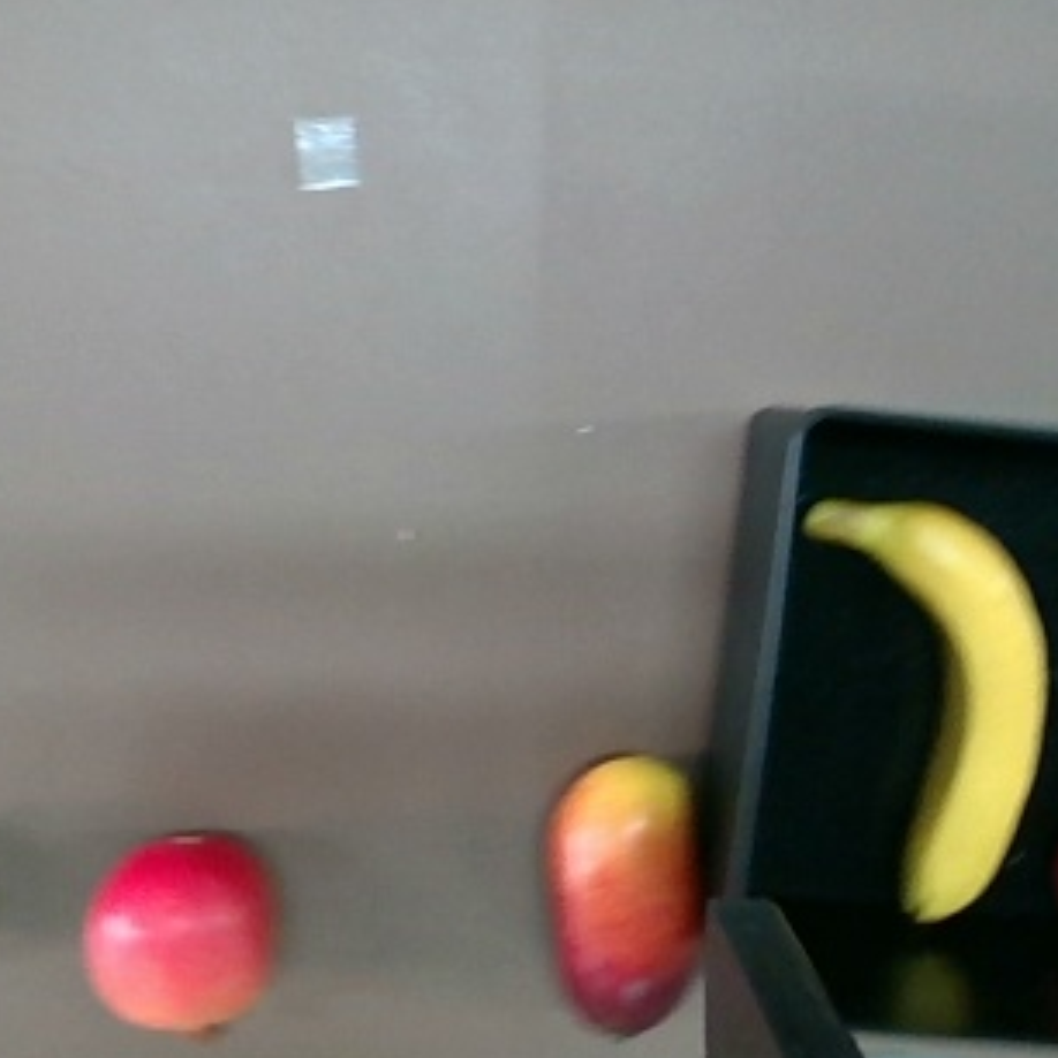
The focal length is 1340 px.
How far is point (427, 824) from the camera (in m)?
0.603
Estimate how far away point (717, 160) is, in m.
0.570
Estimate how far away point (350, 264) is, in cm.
57.3
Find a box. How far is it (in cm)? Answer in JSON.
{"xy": [755, 620], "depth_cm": 53.0}
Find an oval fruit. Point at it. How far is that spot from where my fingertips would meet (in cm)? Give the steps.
Where the fingertips would meet: pixel (320, 936), depth ≈ 16.4 cm
Oval fruit: pixel (624, 893), depth ≈ 55.1 cm
Forward = object depth - fingertip depth = 55.1 - 16.4 = 38.7 cm
Right of the fingertips ≈ 10.1 cm
Down from the fingertips ≈ 12.9 cm
Distance = sqrt(forward^2 + right^2 + down^2) = sqrt(38.7^2 + 10.1^2 + 12.9^2) = 42.0 cm
